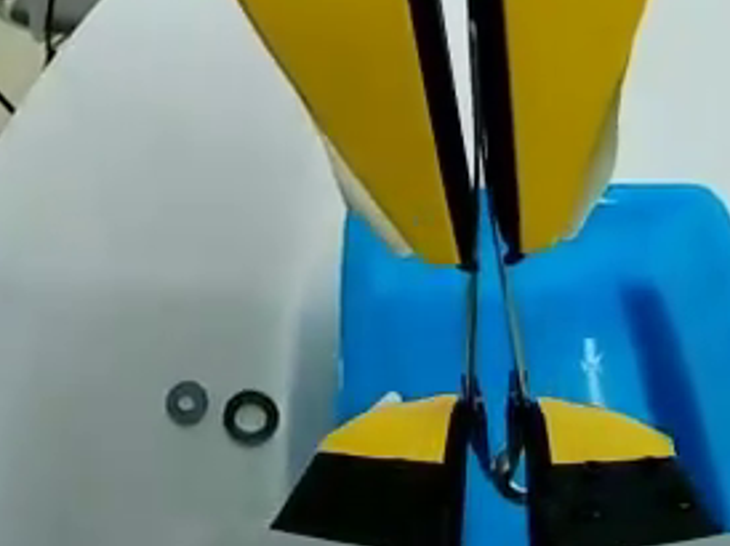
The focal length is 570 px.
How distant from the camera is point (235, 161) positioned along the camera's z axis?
0.850 ft

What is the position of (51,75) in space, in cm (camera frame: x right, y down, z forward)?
(-21.5, -11.2, 31.8)

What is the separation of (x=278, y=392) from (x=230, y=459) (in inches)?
1.16

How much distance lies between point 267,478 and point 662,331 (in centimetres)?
14.4

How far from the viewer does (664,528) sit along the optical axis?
0.064 meters

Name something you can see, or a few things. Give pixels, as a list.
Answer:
- thin metal tweezers (518,342)

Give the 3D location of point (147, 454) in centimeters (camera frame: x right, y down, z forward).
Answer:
(-7.7, 6.5, 17.9)

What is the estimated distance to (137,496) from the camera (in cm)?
17.0

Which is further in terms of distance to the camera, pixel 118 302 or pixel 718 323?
pixel 118 302

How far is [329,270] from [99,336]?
0.320ft

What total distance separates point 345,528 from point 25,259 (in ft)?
0.729

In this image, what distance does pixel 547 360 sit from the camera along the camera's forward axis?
187mm

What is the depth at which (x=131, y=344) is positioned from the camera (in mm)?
204

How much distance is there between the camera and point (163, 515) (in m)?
0.167

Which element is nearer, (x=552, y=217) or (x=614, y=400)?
(x=552, y=217)

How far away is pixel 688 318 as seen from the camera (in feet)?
0.560

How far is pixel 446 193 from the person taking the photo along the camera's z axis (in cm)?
6.1

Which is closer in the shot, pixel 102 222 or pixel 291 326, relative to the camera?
pixel 291 326
